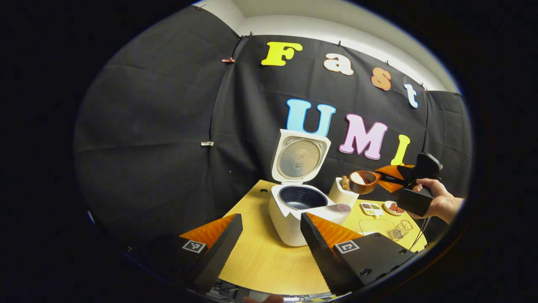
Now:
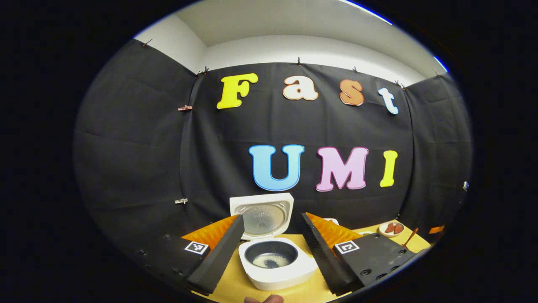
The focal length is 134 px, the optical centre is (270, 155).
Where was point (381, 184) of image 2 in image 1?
[392, 162]
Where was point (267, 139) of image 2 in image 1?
[305, 96]
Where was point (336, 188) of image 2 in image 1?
[356, 153]
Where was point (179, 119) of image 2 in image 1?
[221, 68]
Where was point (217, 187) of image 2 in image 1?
[248, 132]
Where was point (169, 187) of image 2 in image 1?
[198, 128]
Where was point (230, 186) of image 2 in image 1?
[262, 132]
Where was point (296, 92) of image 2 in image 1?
[335, 65]
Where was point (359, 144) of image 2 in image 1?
[381, 120]
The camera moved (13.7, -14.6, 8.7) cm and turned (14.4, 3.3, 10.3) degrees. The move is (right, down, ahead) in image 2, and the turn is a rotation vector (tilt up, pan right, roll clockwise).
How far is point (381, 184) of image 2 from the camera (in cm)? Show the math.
In image 1: (392, 162)
Lens distortion: too large to triangulate
Depth ≈ 62.2 cm
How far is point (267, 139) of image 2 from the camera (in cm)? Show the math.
In image 1: (305, 96)
Lens distortion: too large to triangulate
Depth ≈ 78.9 cm
